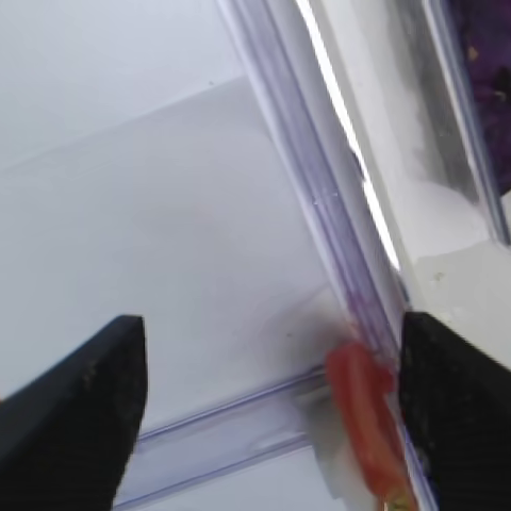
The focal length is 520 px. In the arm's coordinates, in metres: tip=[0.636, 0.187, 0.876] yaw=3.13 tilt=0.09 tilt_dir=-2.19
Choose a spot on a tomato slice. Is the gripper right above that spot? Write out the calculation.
Tomato slice: at (360, 383)
Where the gripper would land: (259, 230)
Gap right in the picture ≈ 0.032 m
Gap up in the picture ≈ -0.042 m
Picture right, in the arm's axes = (cos(yaw), sin(yaw)) = (cos(3.13), sin(3.13)) = (-1.000, 0.012)
Picture up, in the arm's axes = (-sin(yaw), cos(yaw)) = (-0.012, -1.000)
Move = gap right × picture right + gap up × picture up = 0.032 × (-1.000, 0.012) + (-0.042) × (-0.012, -1.000) = (-0.031, 0.042) m
New position = tip + move = (0.636, 0.187) + (-0.031, 0.042) = (0.605, 0.229) m
Distance to move = √((-0.031)² + 0.042²) = 0.052 m
Lined up (within 0.02 m)? 0.052 ≥ 0.02, so no
